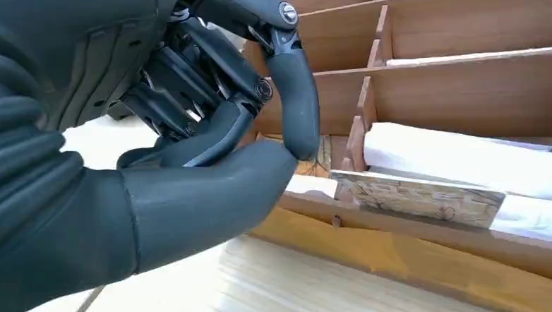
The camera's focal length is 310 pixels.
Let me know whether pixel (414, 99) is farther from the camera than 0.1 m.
Yes.

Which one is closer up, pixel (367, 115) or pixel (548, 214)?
pixel (548, 214)

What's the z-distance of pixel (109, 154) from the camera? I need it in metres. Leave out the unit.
0.412

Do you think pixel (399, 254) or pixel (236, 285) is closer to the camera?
pixel (399, 254)

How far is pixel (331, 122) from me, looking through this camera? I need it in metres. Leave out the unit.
0.210

